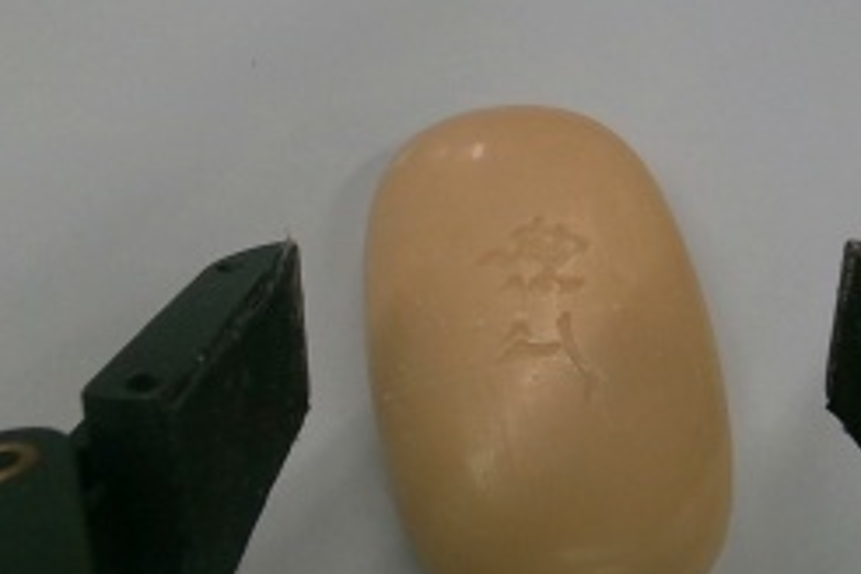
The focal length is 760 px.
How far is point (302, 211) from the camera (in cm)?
15.6
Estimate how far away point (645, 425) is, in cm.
11.5
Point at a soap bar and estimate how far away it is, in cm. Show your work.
Position in the image: (551, 411)
Endpoints: (377, 406), (708, 331)
Span in pixels = sqrt((708 - 377)^2 + (406 - 331)^2) = 339 px
Physical span ≈ 5.6 cm
Distance from the camera = focal length * physical span / span in pixels = 760 * 5.6 / 339 = 12.6 cm
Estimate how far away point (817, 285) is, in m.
0.153
